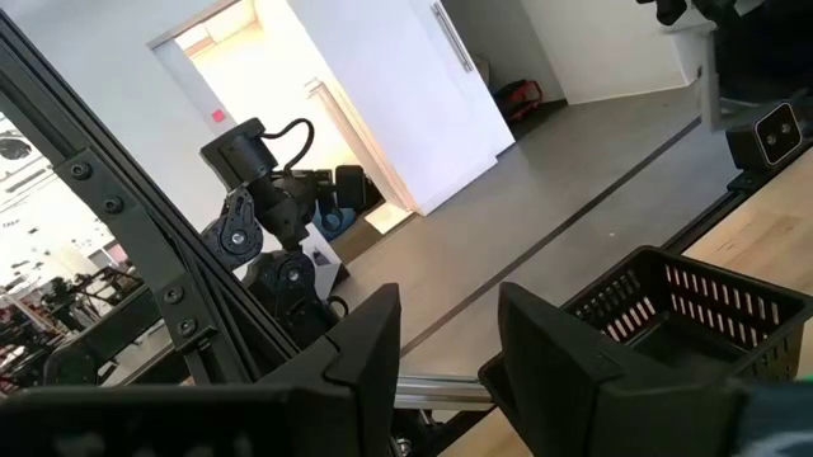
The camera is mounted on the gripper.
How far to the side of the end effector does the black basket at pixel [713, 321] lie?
Right: 18.2cm
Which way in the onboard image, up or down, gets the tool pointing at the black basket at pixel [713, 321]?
Down
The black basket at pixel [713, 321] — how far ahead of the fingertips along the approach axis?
About 13.0cm
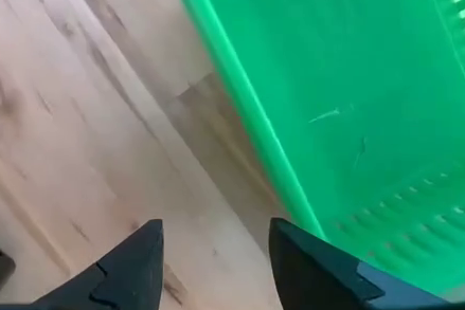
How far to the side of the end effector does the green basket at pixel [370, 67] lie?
Right: 7.7cm
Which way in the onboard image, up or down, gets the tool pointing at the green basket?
Up
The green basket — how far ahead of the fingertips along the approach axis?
About 7.6cm
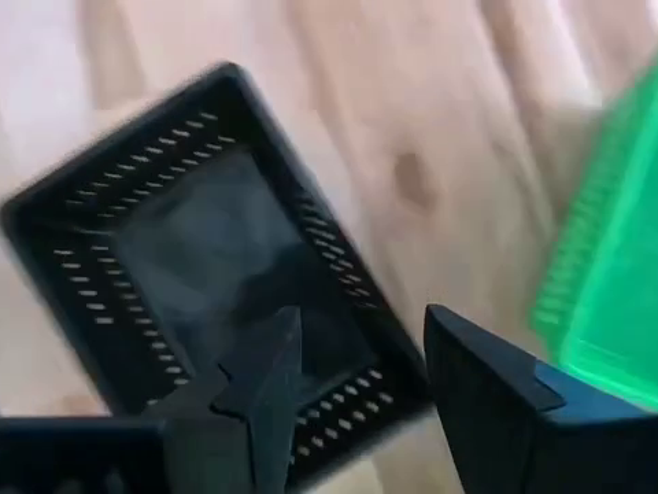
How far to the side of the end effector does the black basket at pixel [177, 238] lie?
Left: 8.9cm
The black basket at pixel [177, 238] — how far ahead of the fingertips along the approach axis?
About 12.7cm
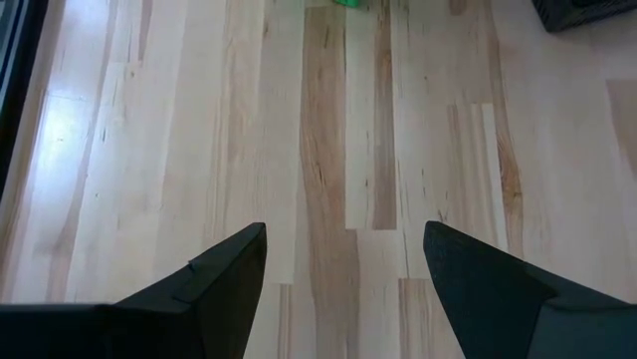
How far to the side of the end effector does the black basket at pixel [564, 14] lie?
Right: 19.3cm
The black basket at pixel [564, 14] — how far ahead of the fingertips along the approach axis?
About 20.3cm
